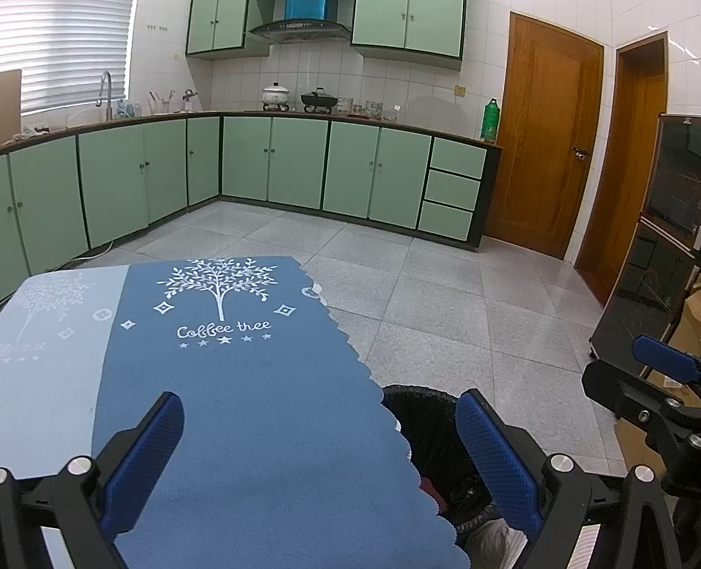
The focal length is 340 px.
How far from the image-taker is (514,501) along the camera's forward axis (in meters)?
0.07

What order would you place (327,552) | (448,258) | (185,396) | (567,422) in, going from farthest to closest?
(448,258) → (567,422) → (185,396) → (327,552)

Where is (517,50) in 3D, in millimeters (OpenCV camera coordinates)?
(1362, -1841, 1957)

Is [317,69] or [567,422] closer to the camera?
[567,422]

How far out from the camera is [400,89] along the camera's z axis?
7.810ft

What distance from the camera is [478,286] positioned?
1.83 metres

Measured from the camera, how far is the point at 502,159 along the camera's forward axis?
2399mm

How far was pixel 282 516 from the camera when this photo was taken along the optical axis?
23.4 centimetres

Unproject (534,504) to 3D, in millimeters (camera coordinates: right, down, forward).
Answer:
(46, 52, 60)

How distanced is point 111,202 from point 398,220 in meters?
1.89

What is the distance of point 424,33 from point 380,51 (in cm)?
36.9

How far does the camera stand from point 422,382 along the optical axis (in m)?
1.12

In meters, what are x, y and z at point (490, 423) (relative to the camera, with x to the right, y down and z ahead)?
(0.042, 0.040, 0.088)

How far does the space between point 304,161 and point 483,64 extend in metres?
1.65

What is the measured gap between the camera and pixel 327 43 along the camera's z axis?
2.33 meters

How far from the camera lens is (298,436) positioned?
12.19 inches

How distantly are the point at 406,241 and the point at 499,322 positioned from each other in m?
0.95

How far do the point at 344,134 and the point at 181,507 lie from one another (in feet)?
7.65

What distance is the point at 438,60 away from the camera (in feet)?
6.47

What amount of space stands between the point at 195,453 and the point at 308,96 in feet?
8.39

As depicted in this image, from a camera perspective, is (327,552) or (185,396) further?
(185,396)

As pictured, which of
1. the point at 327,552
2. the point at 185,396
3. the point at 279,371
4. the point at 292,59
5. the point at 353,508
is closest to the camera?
the point at 327,552

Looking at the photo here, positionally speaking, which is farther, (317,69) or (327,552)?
(317,69)
